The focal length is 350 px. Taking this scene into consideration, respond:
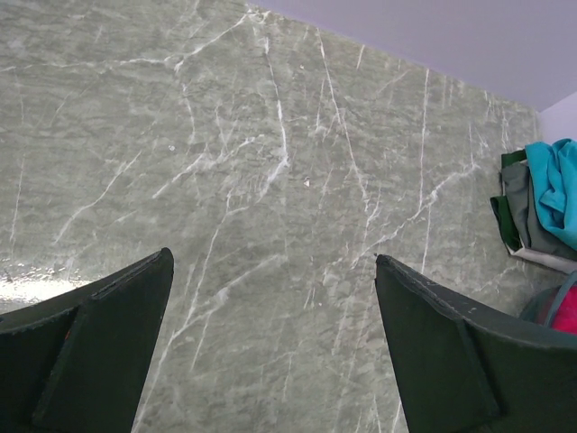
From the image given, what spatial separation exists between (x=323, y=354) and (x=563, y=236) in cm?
43.1

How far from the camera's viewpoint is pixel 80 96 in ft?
1.268

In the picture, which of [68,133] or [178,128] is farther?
[178,128]

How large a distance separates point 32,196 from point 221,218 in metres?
0.186

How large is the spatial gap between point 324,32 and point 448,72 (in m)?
0.283

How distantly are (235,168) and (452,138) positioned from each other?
42.3 cm

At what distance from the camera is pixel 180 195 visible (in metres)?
0.399

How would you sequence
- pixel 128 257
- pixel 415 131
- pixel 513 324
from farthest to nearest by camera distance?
pixel 415 131 → pixel 128 257 → pixel 513 324

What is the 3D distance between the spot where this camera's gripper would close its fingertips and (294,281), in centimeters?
28.0

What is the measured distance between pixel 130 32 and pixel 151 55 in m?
0.038

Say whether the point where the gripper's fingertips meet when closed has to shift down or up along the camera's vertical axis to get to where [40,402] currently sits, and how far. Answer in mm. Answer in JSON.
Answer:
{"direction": "down", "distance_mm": 20}

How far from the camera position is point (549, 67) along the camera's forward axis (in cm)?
68.8

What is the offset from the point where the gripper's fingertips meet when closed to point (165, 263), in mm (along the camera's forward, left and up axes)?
(-8, 43, 0)

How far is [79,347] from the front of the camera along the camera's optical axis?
84mm

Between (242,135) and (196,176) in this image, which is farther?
(242,135)

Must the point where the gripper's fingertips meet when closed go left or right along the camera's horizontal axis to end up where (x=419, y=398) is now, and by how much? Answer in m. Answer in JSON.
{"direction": "right", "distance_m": 0.044}

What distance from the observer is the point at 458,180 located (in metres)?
0.608

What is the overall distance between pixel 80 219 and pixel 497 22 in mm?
693

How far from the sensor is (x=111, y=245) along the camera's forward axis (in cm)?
35.3

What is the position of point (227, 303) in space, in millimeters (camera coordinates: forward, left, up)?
(384, 65, -92)

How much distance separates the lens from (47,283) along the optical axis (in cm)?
32.2

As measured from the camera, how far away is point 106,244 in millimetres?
352

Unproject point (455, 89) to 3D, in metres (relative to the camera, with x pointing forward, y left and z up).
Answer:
(0.692, -0.333, 0.255)

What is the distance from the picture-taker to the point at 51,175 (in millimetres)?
350

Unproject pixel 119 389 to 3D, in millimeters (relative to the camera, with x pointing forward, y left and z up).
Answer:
(104, 50, -51)

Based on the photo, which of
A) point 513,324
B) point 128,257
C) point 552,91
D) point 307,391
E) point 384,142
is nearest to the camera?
point 513,324
